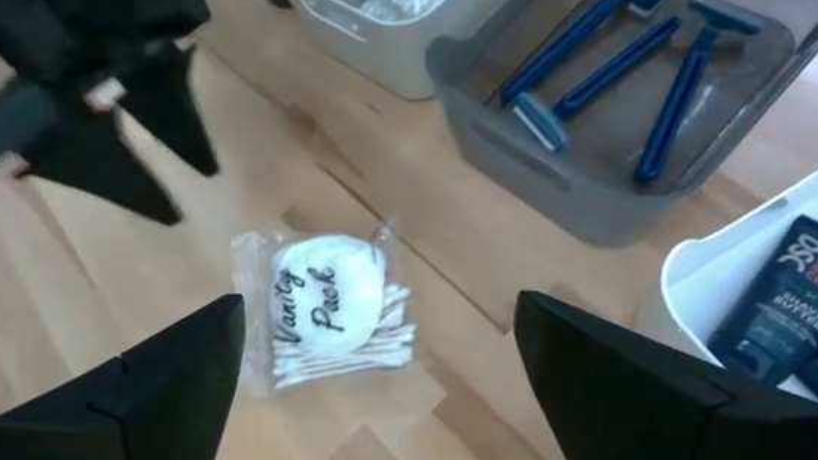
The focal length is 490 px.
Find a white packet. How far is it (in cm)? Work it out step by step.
Position in the image: (326, 294)
Opposite edges: (319, 233), (330, 376)
Size in the image = sqrt((330 - 319)^2 + (376 - 233)^2) = 143 px
Real size ≈ 8.2 cm
Distance from the camera = focal length * real size / size in the image = 490 * 8.2 / 143 = 28.1 cm
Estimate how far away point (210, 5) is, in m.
0.432
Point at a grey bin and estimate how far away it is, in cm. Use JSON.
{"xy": [571, 182], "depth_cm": 21.4}
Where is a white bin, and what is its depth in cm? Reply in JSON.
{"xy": [379, 46], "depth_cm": 28.3}
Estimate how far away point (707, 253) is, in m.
0.217
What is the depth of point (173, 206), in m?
0.265
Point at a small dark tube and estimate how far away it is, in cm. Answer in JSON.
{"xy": [766, 343], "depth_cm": 20.6}
